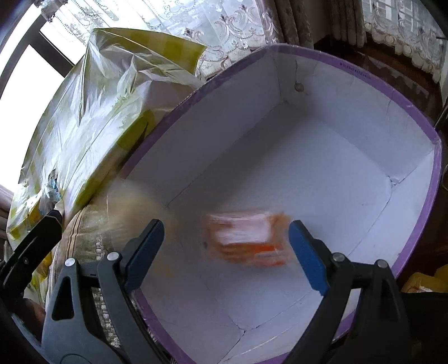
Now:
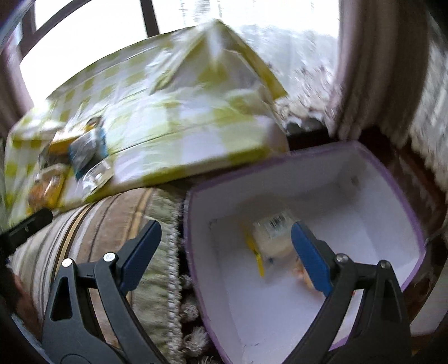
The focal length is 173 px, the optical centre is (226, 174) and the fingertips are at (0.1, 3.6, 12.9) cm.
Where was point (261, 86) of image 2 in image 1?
[136, 59]
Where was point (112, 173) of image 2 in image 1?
[63, 212]
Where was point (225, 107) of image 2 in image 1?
[119, 98]
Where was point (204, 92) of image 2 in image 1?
[105, 96]
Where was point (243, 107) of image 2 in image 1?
[128, 88]
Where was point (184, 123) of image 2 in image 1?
[95, 134]
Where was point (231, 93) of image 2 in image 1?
[119, 82]
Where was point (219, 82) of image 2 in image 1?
[110, 80]
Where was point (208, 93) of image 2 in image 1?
[108, 95]
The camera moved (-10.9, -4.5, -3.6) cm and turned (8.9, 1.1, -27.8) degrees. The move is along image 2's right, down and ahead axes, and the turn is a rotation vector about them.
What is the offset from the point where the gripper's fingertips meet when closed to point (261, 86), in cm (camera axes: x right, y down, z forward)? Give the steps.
In image 1: (136, 59)
Lens distortion: too large to triangulate
Depth by eye ≈ 25.8 cm
Right of the camera ≈ 5.9 cm
Down from the camera ≈ -14.8 cm
From the fingertips = (right, down, depth) - fingertips = (5.9, -14.8, 25.8) - (0.1, 3.6, 12.9) = (5.8, -18.4, 12.9) cm
If I closed now, would that point be between the fingertips? no
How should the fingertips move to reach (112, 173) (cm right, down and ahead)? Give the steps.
In image 1: (63, 212)
Lens distortion: too large to triangulate
Depth by eye ≈ 21.6 cm
Right of the camera ≈ -17.0 cm
Down from the camera ≈ -0.1 cm
From the fingertips = (right, down, depth) - fingertips = (-17.0, -0.1, 21.6) - (0.1, 3.6, 12.9) = (-17.1, -3.7, 8.7) cm
If I closed now, would that point be between the fingertips? no
